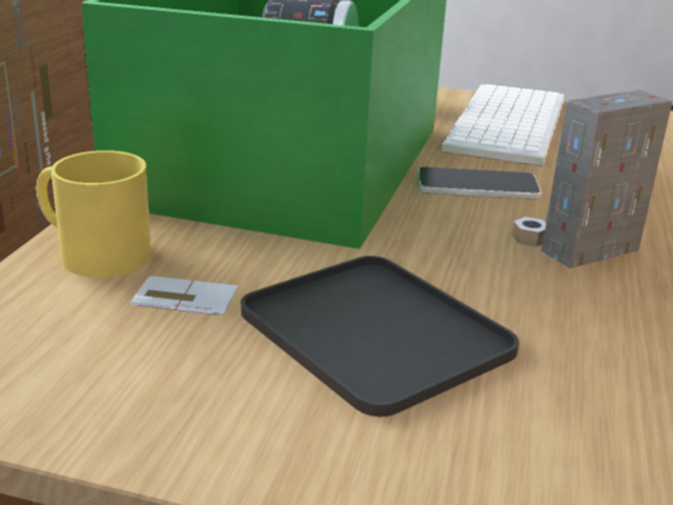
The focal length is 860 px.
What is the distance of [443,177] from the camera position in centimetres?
103.9

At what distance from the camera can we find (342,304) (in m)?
0.77

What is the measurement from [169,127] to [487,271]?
352 mm

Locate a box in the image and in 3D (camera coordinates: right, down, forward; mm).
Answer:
(605,176), at (253, -72, 826)

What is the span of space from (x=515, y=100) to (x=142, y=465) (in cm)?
92.6

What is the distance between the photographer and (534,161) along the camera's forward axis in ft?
3.63

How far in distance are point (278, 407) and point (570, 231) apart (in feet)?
1.21

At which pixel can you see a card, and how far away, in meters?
[184,296], 0.773 meters

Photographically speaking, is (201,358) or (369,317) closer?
(201,358)

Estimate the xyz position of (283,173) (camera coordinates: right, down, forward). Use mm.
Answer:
(-53, -80, 863)

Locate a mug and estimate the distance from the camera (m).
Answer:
(99, 211), 0.769 m

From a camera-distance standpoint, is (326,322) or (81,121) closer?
(326,322)

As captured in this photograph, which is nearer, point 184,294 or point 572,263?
point 184,294

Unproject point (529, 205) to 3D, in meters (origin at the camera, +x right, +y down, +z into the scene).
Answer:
(0.220, -0.053, 0.994)

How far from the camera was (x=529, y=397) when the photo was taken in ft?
2.17

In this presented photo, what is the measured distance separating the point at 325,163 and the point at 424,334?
0.694 feet

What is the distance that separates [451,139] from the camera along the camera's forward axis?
3.735 feet

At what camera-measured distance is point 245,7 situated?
121.1 centimetres

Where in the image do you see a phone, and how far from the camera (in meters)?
(478,183), 1.026 meters

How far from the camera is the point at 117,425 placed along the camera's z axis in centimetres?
60.7

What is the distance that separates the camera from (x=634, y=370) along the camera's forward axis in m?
0.70
